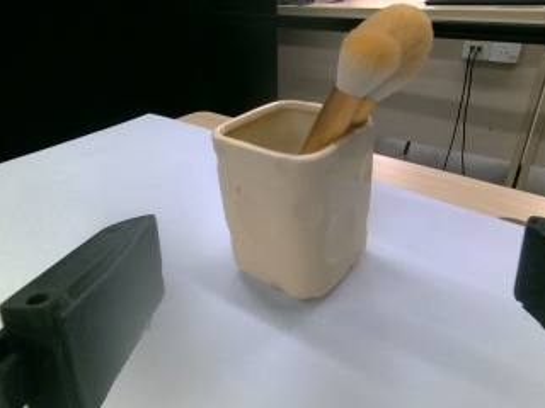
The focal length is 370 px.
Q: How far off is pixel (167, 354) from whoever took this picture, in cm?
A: ~22.3 cm
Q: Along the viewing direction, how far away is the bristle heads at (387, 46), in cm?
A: ~18.0 cm
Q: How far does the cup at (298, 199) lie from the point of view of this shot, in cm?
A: ~20.0 cm
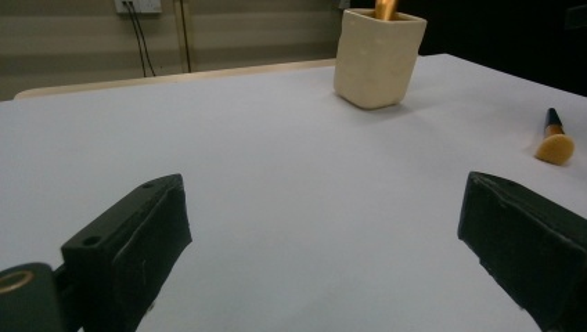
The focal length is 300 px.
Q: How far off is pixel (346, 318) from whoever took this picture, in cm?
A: ~16.6 cm
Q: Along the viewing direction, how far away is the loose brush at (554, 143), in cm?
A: ~31.4 cm
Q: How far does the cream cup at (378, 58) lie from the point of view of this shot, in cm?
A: ~34.8 cm
